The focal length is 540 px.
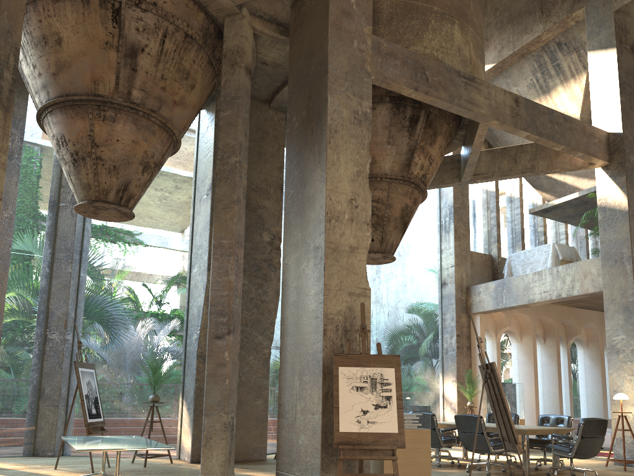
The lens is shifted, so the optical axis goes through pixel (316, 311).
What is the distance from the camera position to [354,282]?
6.16 meters

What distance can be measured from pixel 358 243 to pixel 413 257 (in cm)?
5194

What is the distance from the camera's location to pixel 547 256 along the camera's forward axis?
42.2 feet

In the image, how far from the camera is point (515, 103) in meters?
9.35

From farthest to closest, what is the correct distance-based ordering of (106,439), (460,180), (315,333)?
1. (460,180)
2. (106,439)
3. (315,333)

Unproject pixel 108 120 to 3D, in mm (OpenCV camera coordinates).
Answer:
(-2771, -2540, 7238)

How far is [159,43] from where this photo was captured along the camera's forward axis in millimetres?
7232

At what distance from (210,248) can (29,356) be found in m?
35.2

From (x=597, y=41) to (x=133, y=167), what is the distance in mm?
9609

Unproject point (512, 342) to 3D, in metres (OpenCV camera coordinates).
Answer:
(18.38, 2.89, 51.19)

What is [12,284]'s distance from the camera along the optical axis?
35733 millimetres

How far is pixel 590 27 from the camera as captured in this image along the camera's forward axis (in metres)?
11.2

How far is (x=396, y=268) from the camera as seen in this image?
5777cm

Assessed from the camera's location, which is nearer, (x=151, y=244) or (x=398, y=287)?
(x=151, y=244)

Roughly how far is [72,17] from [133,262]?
51558 mm

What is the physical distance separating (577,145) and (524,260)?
3803 millimetres

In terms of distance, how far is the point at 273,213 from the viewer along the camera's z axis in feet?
32.1

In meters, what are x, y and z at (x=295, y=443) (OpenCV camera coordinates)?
(-0.25, 1.50, 6.20)

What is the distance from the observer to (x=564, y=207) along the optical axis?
14.3 meters

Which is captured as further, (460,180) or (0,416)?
(0,416)

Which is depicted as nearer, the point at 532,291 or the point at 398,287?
the point at 532,291

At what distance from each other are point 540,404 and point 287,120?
165 ft

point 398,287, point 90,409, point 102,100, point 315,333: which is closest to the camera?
point 315,333
